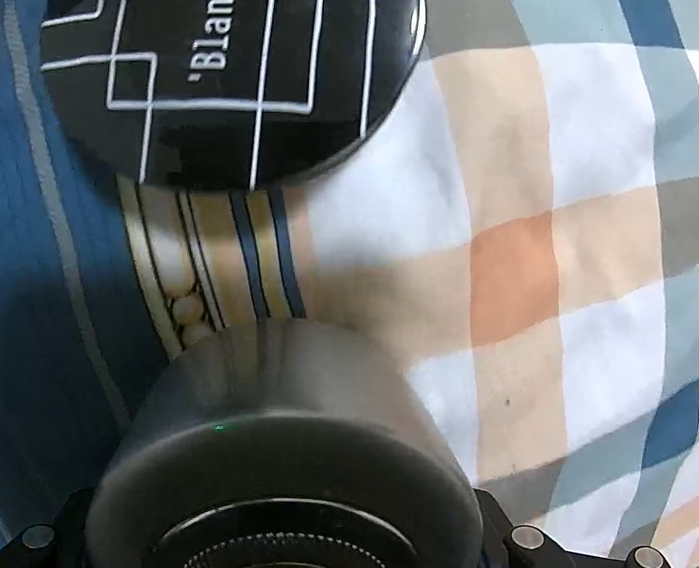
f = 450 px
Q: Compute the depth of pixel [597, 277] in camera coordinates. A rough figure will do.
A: 5 in
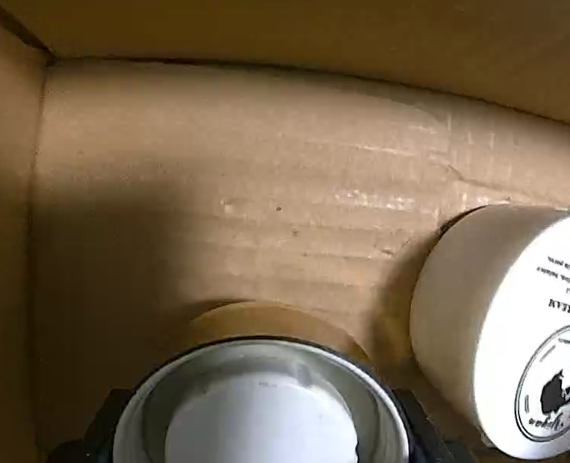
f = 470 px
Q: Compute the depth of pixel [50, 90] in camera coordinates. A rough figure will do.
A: 5 in
